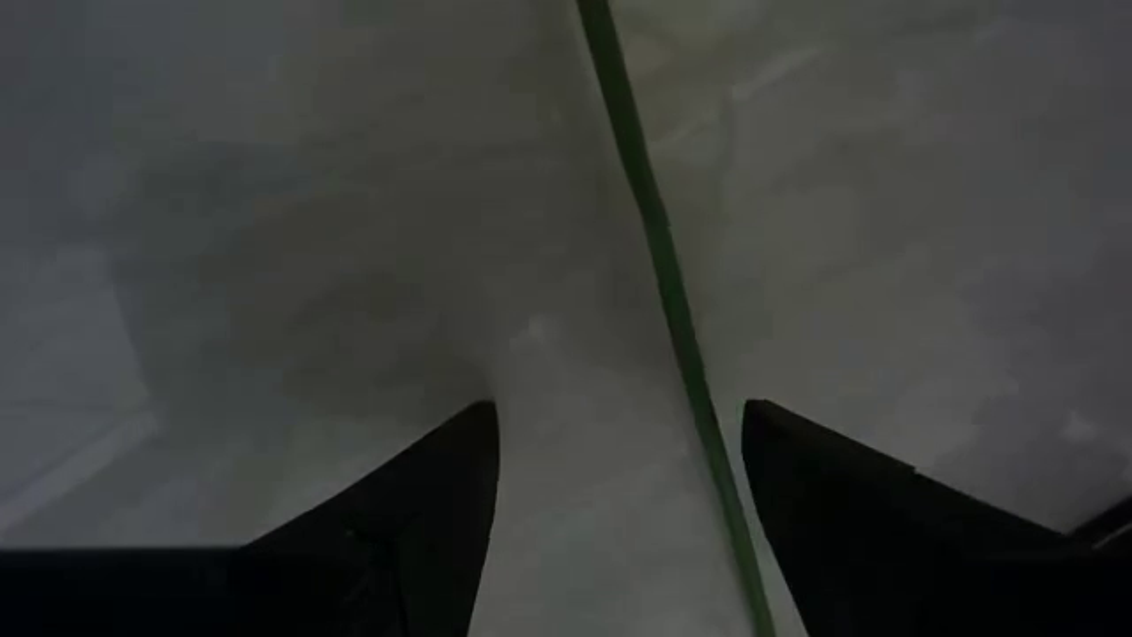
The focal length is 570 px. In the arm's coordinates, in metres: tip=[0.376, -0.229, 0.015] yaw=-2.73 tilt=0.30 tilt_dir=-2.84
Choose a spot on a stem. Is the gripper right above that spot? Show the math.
Stem: pixel (673, 301)
Going straight down, the gripper lands at: (608, 404)
Error right in the image ≈ 0.013 m
Error up in the image ≈ 0.020 m
Image right, in the arm's axes = (cos(yaw), sin(yaw)) = (cos(-2.73), sin(-2.73)) = (-0.916, -0.400)
Image up, in the arm's axes = (-sin(yaw), cos(yaw)) = (0.400, -0.916)
Move = error right · image right + error up · image up = 0.013 · (-0.916, -0.400) + 0.020 · (0.400, -0.916) = (-0.004, -0.024) m
New position = tip + move = (0.376, -0.229) + (-0.004, -0.024) = (0.372, -0.253) m
Distance to move = √((-0.004)² + (-0.024)²) = 0.024 m
Lined up (within 0.02 m)? 0.024 ≥ 0.02, so no
